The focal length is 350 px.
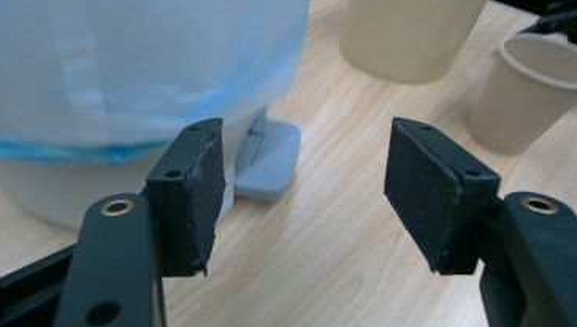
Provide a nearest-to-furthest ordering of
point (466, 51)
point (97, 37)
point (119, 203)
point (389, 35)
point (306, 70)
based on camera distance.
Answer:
point (119, 203) < point (97, 37) < point (389, 35) < point (306, 70) < point (466, 51)

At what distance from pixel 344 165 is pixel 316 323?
0.416 ft

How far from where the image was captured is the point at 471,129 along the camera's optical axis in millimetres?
324

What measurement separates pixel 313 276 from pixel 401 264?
61 millimetres

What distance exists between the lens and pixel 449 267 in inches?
3.31

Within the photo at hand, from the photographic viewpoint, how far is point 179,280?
21.4 cm

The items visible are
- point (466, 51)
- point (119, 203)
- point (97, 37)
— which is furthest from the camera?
point (466, 51)

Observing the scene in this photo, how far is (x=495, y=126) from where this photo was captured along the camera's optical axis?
11.72 inches

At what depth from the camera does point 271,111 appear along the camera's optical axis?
325 millimetres

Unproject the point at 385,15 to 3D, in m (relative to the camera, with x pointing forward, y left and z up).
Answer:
(0.325, -0.093, 0.141)

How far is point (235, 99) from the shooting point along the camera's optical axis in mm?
161

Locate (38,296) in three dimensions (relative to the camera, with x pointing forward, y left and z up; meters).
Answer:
(0.067, 0.049, -0.026)

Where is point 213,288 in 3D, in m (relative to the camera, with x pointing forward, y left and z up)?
(0.212, 0.046, -0.076)

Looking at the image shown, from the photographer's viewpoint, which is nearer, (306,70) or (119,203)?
(119,203)

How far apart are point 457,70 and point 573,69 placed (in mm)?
125

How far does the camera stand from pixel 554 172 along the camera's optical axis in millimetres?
302

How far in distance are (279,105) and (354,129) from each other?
0.244 feet

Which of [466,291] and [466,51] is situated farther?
[466,51]

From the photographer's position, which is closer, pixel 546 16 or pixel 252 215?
pixel 252 215

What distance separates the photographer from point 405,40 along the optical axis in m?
0.334

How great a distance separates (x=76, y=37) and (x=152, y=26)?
0.025m

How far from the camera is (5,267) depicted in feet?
0.682

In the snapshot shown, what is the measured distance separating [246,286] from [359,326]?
71 millimetres
